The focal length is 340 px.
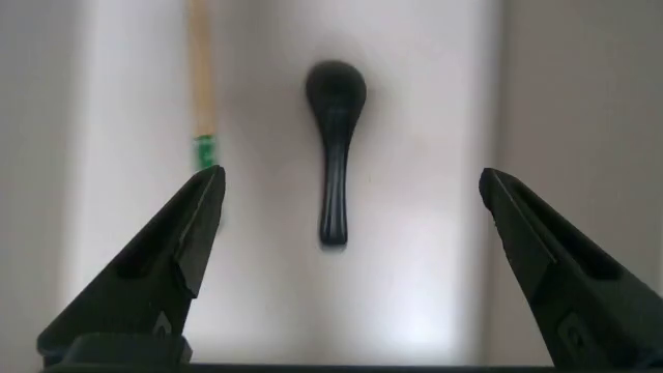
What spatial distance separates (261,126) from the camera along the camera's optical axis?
0.275m

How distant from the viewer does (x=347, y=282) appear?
0.898 feet

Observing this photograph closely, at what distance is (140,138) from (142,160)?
1.7 centimetres

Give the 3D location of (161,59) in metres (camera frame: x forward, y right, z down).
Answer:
(0.261, -0.132, -0.097)

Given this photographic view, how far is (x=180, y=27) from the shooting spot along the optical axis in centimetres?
25.6

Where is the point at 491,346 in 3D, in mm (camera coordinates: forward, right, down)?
(267, 127, 129)

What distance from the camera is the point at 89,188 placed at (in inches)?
9.77

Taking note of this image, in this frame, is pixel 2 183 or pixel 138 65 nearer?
pixel 2 183

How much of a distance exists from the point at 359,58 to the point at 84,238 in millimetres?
252

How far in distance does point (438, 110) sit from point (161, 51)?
22.7cm

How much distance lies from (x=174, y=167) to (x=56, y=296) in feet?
0.397

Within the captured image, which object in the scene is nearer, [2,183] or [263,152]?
[2,183]

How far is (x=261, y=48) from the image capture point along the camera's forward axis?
26.8 cm

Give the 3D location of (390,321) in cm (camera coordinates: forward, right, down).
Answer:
(27.4, 4.8, 11.1)

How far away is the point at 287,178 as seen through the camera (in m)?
0.276

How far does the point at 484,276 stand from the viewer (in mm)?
279

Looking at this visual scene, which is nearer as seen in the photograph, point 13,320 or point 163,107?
point 13,320

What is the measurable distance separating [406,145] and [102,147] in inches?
9.34

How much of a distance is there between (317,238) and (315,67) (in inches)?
5.42

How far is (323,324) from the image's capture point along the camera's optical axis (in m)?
0.271

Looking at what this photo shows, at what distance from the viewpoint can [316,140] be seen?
11.01 inches
